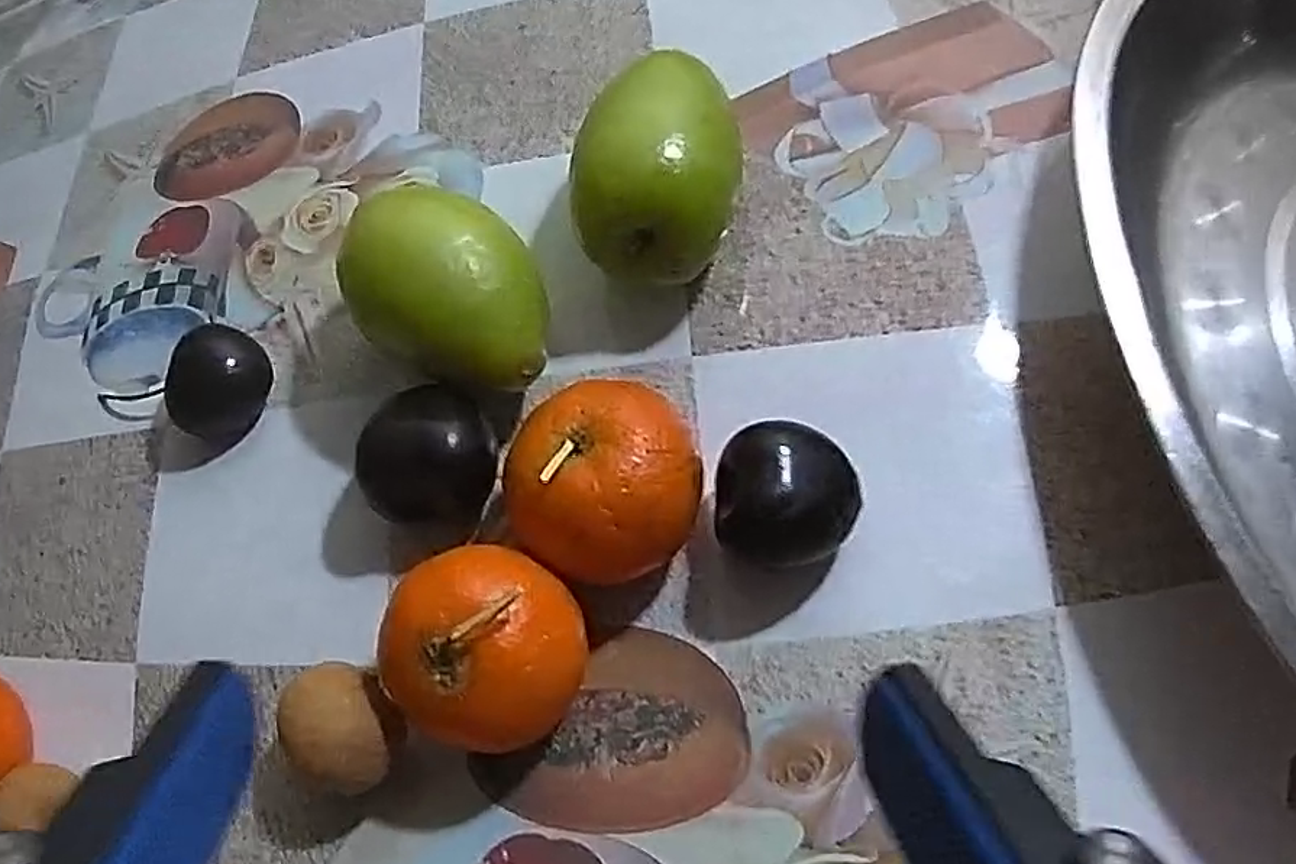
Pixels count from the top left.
If pixels are streamed from the bottom row upward, does the plums arrive after the mandarins @ (x=484, y=646)?

yes

Which is horizontally closer to the right edge of the image, the mandarins @ (x=484, y=646) or the plums?

the plums

If a flashlight at the mandarins @ (x=484, y=646) were aimed straight at the plums, which way across the photo would its beam point, right or left?

right

Reading the image line by line, starting at the top like a page of text, which of the plums or the mandarins @ (x=484, y=646) comes later?

the mandarins

